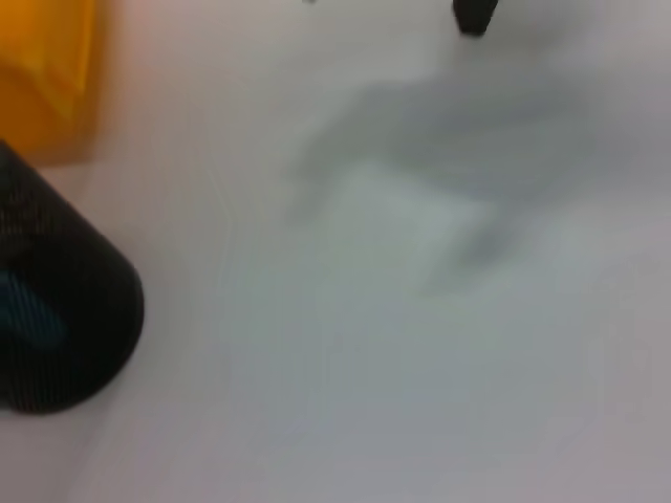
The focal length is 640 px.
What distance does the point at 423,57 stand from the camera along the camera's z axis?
0.302m

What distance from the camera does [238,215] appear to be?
283mm

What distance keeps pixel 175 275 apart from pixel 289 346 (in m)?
0.062

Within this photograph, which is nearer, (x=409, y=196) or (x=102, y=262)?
(x=102, y=262)

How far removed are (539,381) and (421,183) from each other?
3.71 inches

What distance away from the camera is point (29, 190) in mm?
195

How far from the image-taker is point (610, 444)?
0.220m

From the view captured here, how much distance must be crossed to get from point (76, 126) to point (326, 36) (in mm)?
131

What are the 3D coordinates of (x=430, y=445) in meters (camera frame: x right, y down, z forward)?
(0.036, 0.068, 0.228)

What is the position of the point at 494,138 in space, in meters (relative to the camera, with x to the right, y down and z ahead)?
(0.072, -0.050, 0.277)

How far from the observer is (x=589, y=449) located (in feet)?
0.722

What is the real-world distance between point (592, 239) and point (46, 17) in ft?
0.776

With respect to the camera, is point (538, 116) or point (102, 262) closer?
point (102, 262)

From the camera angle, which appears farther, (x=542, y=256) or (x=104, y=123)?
(x=104, y=123)

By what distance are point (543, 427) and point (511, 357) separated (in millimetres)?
26

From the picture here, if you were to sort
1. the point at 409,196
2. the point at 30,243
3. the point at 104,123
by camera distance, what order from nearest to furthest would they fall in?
the point at 30,243 → the point at 409,196 → the point at 104,123

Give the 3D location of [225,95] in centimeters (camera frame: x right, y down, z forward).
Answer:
(-5.0, -7.7, 31.1)

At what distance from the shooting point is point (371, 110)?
0.966ft

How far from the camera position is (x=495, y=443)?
22.5 cm

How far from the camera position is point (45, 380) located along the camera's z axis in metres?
0.235

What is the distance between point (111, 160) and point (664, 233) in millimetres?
242

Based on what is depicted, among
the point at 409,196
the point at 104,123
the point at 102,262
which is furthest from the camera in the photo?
the point at 104,123

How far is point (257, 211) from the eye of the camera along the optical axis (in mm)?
282
